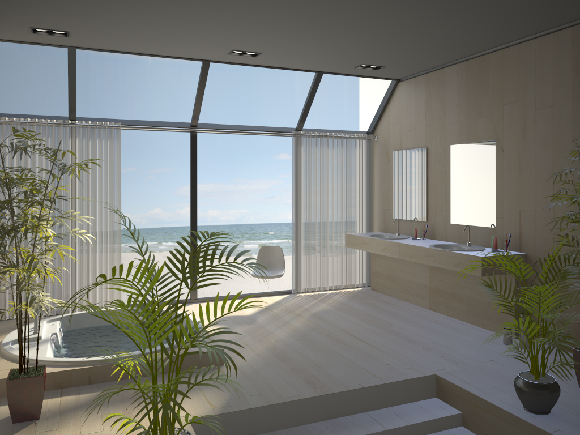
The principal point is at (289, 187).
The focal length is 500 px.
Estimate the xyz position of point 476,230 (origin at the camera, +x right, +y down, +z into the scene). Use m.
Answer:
(1.92, 0.45, 5.17)

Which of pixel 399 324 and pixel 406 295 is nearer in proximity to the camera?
pixel 399 324

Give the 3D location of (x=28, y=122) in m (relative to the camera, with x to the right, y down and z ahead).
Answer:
(-2.71, -0.68, 5.19)

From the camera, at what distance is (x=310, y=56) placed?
5.27m

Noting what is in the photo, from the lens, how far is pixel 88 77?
1502 cm

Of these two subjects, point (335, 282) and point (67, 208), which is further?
point (335, 282)

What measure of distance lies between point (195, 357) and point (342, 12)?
114 inches

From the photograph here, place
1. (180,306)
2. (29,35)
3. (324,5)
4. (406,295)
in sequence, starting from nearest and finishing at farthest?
1. (180,306)
2. (324,5)
3. (29,35)
4. (406,295)

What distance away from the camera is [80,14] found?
3.97 metres

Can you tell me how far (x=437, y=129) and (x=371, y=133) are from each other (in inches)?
52.8

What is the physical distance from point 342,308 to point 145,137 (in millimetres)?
11642

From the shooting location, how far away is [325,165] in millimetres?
6598

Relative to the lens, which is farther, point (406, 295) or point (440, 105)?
point (406, 295)

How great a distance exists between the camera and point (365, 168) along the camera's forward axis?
683 centimetres

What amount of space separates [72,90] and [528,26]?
14.5 ft

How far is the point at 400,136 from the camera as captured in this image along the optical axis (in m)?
6.38

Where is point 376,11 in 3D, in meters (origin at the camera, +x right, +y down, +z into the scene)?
(0.68, -1.37, 3.91)

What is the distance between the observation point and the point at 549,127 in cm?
437

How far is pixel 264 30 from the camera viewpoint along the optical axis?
14.4 feet

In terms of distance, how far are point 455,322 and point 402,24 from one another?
2989 mm

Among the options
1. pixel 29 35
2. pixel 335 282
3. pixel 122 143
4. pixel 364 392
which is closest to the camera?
pixel 364 392

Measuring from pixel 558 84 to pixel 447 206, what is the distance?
1.76 metres

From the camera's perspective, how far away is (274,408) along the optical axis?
10.5 ft
